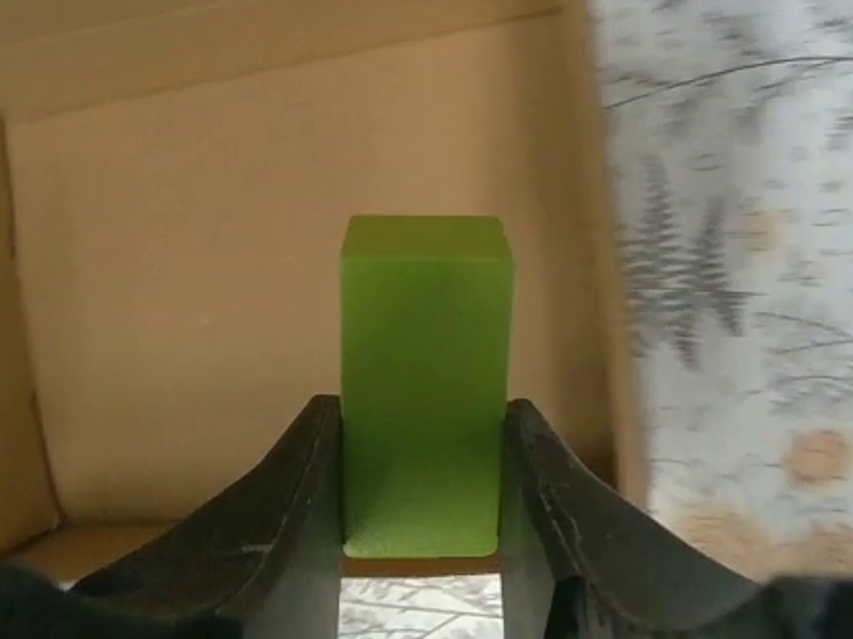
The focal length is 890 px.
the green block at (424, 264) broader than 1 centimetre
(Y/N)
=> Y
Give the true size of the green block at (424, 264) along its longest axis. Answer in cm.
=> approx. 5.3 centimetres
Please report the distance between the lens and the box at (212, 17). Answer in cm.
=> approx. 29.4 centimetres
